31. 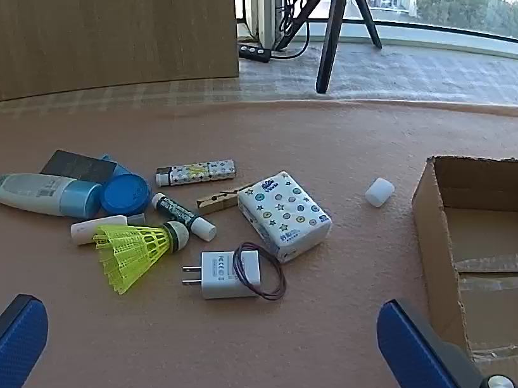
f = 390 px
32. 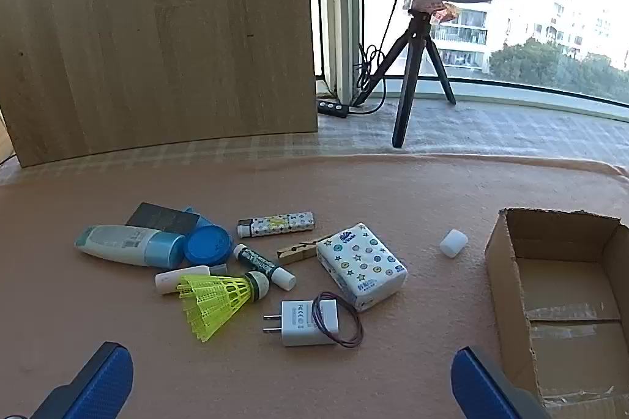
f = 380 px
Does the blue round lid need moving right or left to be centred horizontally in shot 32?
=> right
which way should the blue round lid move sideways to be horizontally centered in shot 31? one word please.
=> right
